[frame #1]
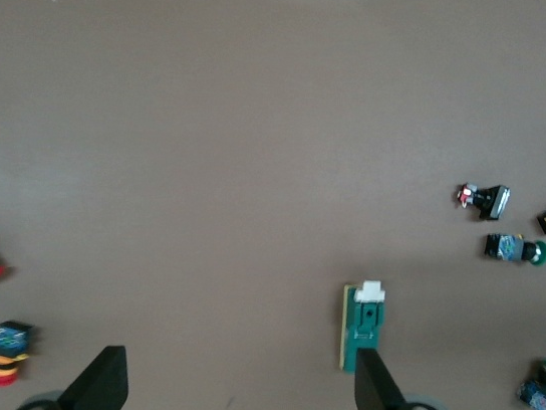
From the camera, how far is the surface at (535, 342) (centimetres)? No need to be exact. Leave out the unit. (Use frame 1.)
61
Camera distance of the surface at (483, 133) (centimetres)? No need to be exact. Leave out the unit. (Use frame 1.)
61
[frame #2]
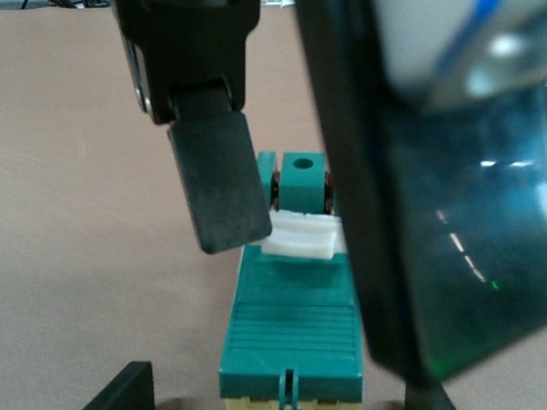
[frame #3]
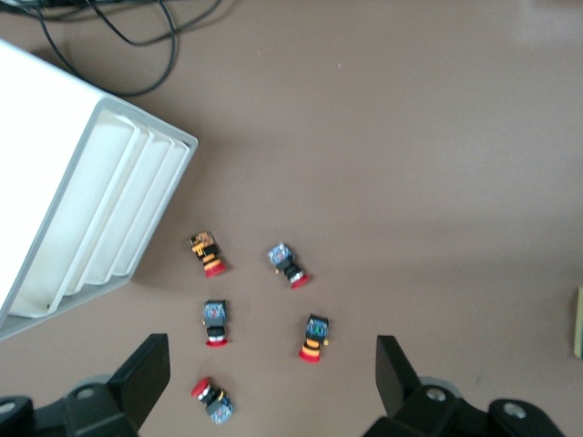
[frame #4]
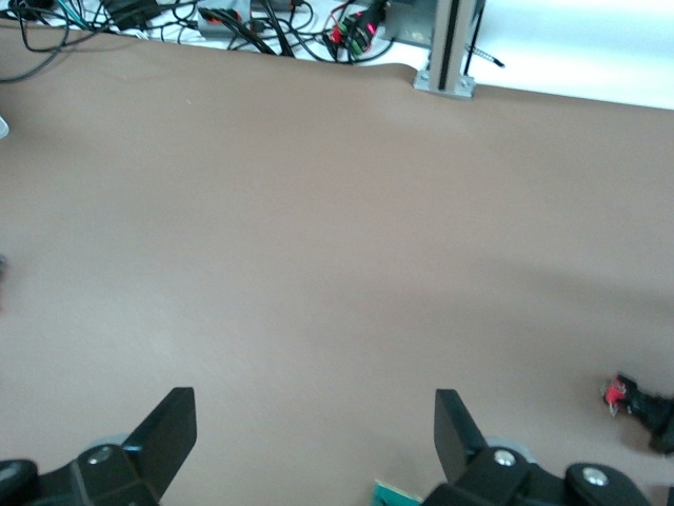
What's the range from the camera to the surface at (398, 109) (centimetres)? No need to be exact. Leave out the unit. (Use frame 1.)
59
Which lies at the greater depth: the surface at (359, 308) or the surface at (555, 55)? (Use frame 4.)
surface at (555, 55)
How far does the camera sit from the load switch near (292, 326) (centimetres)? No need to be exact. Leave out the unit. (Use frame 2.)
14
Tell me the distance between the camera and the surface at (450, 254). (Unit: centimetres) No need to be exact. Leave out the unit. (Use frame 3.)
61
